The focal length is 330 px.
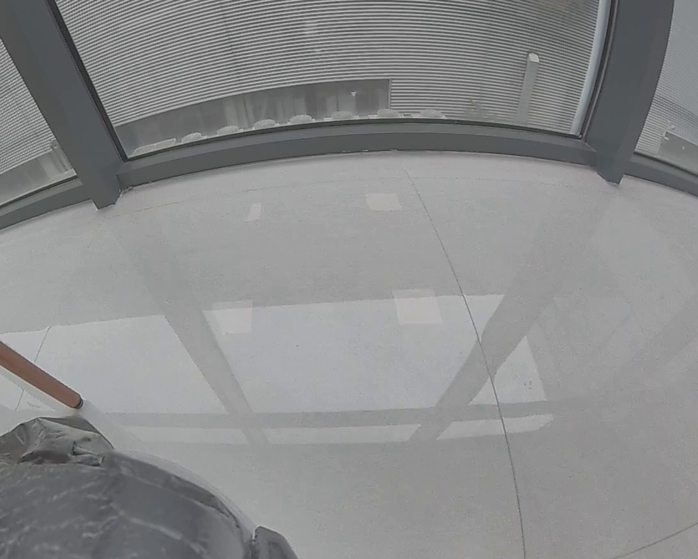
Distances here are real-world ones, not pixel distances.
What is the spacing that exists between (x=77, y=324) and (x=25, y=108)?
2.379 ft

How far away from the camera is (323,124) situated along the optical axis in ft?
2.69

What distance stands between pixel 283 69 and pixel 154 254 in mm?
538

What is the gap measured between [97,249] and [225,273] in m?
0.34

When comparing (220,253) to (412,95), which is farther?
(412,95)

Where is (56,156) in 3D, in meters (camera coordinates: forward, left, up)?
(0.719, 0.802, 0.425)

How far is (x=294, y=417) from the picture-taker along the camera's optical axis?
366mm

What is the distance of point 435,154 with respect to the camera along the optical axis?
2.677ft

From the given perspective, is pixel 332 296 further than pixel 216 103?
No

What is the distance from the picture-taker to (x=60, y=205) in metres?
0.72

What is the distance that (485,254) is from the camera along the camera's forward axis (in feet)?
1.90

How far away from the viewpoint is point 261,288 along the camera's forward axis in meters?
0.51

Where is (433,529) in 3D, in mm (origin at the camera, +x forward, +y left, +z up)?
(292, -107, -251)

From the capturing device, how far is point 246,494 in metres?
0.30

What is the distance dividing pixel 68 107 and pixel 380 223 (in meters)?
0.72

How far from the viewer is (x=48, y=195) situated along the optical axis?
2.317 feet

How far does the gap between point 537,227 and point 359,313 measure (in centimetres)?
42.4

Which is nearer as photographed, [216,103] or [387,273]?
[387,273]

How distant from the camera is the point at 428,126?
82.4 cm

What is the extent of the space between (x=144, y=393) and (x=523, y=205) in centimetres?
78.2

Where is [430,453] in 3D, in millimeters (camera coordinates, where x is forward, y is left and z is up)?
(349, -103, -189)
